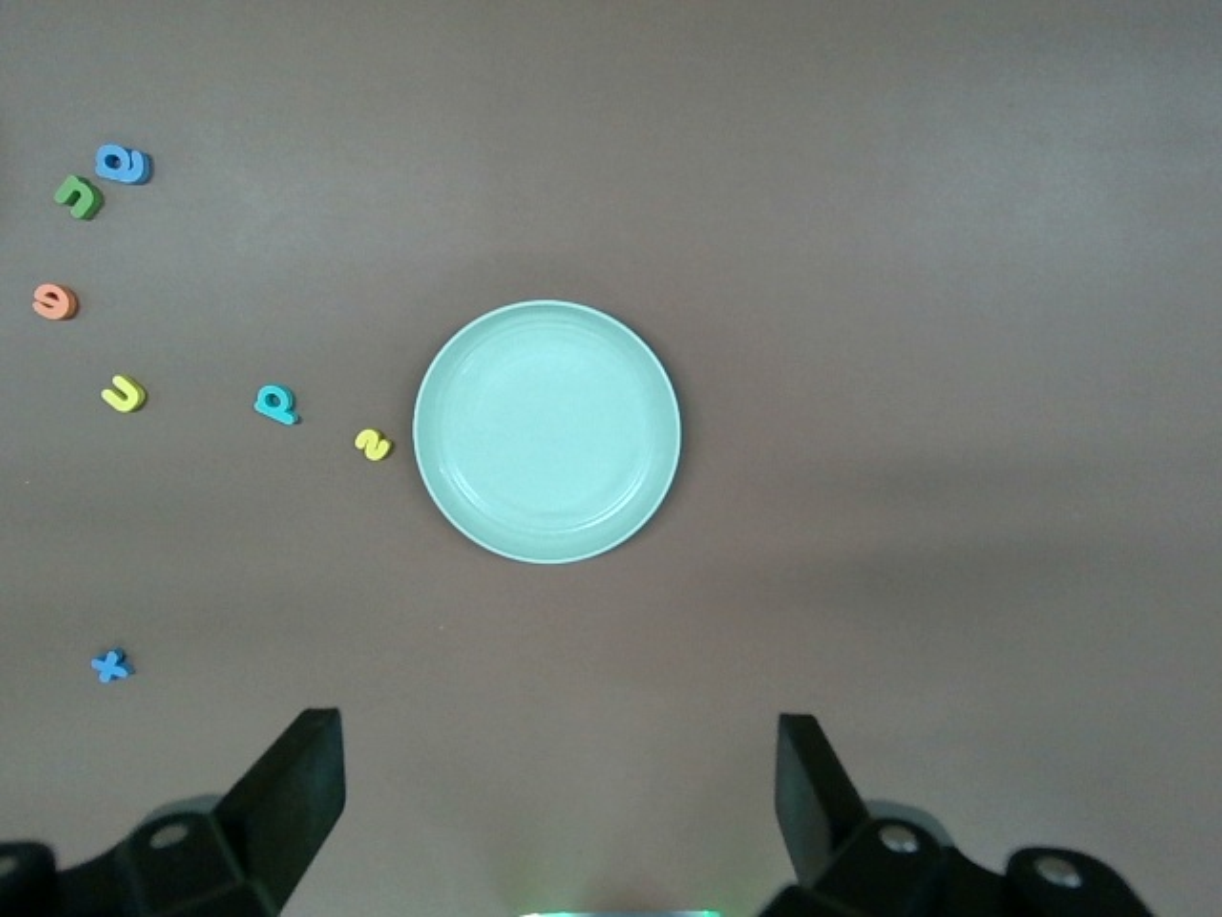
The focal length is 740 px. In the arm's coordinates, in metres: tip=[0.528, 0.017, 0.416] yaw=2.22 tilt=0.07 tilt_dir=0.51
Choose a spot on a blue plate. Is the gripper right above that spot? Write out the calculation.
Blue plate: at (545, 430)
Where the gripper would land: (601, 442)
Error right in the image ~ -0.043 m
Error up in the image ~ 0.009 m
Image right, in the arm's axes = (cos(yaw), sin(yaw)) = (cos(2.22), sin(2.22)) = (-0.605, 0.797)
Image up, in the arm's axes = (-sin(yaw), cos(yaw)) = (-0.797, -0.605)
Move = error right * image right + error up * image up = -0.043 * (-0.605, 0.797) + 0.009 * (-0.797, -0.605) = (0.019, -0.040) m
Goal = tip + move = (0.528, 0.017) + (0.019, -0.040) = (0.547, -0.023) m
Length of the move = sqrt(0.019**2 + (-0.040)**2) = 0.044 m
Lined up (within 0.02 m)? 0.044 >= 0.02, so no
